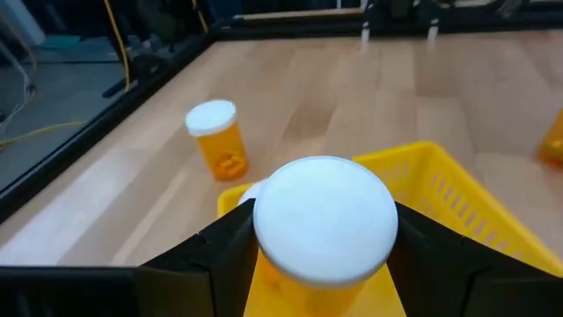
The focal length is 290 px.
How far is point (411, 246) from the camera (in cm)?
7.8
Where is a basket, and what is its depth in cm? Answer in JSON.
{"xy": [431, 184], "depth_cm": 19.5}
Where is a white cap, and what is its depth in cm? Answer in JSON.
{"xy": [325, 210], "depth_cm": 8.0}
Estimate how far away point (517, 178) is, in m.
0.231
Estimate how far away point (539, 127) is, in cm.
27.3
